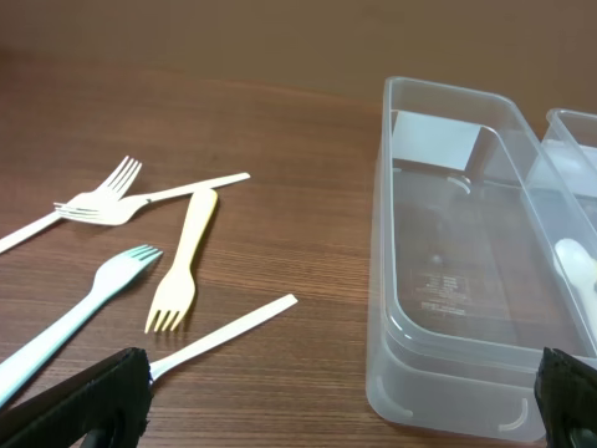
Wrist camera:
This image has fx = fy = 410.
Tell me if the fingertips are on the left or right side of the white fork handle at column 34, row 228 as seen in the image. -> Right
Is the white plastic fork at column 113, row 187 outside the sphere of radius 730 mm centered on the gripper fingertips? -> No
